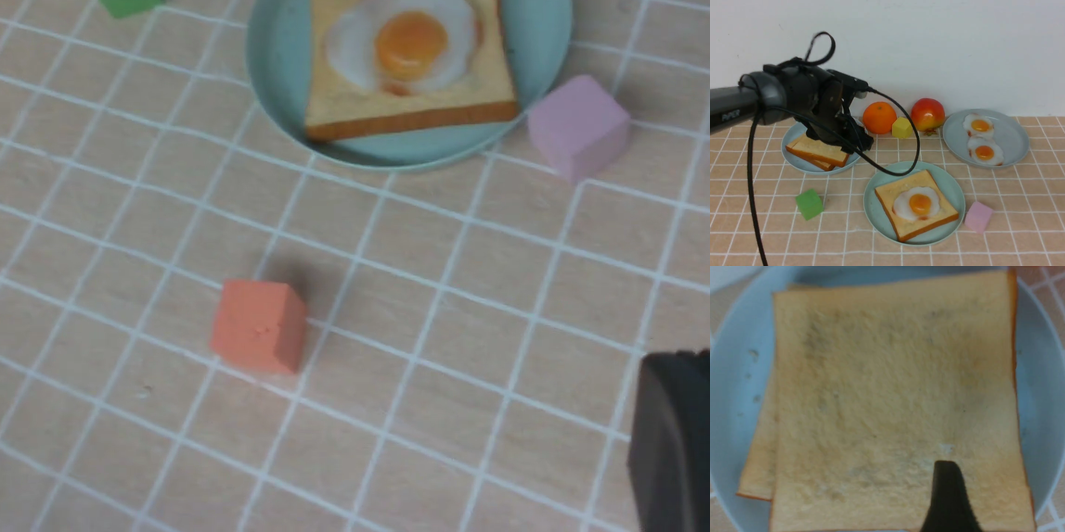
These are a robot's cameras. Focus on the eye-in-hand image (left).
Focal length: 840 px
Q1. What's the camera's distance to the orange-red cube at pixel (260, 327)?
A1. 40.7 centimeters.

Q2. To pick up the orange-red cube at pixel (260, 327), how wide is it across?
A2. 4.8 centimeters.

